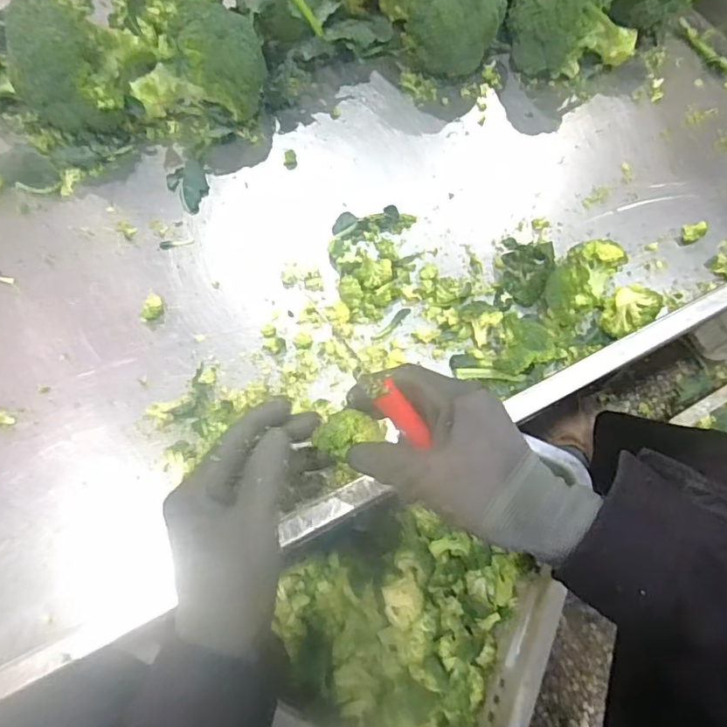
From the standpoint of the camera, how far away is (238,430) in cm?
35.1

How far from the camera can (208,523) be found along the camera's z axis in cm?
33.0

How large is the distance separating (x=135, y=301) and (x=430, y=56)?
0.448m

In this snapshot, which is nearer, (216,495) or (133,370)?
(216,495)

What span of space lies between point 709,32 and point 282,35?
55.8 cm

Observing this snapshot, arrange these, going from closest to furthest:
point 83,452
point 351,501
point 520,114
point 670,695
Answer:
point 670,695, point 351,501, point 83,452, point 520,114

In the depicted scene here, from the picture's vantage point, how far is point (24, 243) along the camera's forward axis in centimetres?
57.2

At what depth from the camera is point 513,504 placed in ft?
1.033

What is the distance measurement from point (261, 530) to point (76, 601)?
0.210 metres

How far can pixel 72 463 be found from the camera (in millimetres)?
490

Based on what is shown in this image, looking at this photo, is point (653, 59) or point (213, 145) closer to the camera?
point (213, 145)

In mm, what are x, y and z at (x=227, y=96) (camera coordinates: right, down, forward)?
(-145, -287, 585)

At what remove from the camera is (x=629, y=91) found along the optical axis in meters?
0.654

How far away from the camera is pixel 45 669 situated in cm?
38.5

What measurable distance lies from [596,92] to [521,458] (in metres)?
0.544

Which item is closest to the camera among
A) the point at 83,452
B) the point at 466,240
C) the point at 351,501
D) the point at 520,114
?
the point at 351,501

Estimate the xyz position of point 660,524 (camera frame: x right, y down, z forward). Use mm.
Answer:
(167, 90, 308)

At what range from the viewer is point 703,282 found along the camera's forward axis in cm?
54.9

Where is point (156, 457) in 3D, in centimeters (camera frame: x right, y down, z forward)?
(-17.6, 7.9, 48.6)

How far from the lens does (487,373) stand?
0.509 meters

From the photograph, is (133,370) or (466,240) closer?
(133,370)

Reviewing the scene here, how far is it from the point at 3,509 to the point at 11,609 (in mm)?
80

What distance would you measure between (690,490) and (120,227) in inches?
22.21
